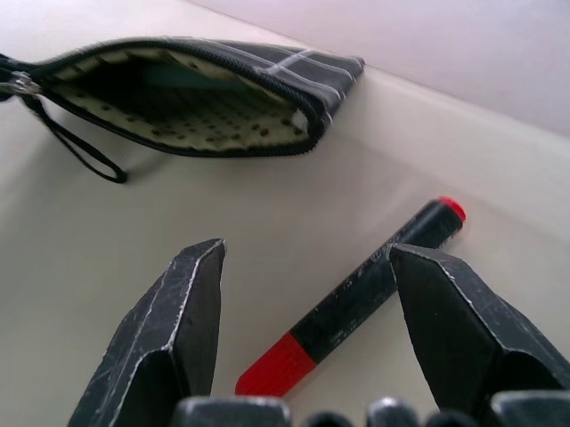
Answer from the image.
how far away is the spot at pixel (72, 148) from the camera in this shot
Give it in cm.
About 22.1 centimetres from the camera.
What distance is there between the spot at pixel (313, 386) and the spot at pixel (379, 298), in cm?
About 4.5 centimetres, straight-line.
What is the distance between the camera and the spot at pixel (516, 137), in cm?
Maybe 17.7 centimetres.
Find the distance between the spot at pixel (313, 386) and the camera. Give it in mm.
140 millimetres.
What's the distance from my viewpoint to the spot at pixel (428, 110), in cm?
19.3 centimetres from the camera.
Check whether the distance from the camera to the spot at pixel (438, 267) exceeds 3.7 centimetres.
Yes.
